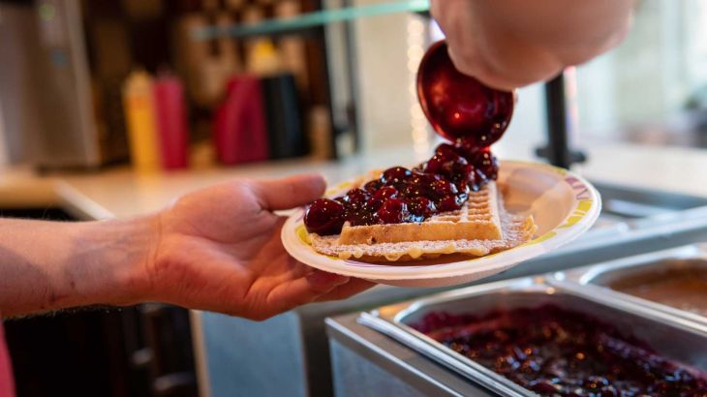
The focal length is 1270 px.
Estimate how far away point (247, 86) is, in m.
2.134
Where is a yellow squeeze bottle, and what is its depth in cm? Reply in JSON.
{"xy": [141, 121], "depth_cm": 234.0}
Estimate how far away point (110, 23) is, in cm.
240.9
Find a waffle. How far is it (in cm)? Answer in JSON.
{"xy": [435, 232], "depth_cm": 96.3}
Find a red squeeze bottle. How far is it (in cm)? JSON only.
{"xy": [171, 122], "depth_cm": 229.8}
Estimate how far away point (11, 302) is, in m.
1.085
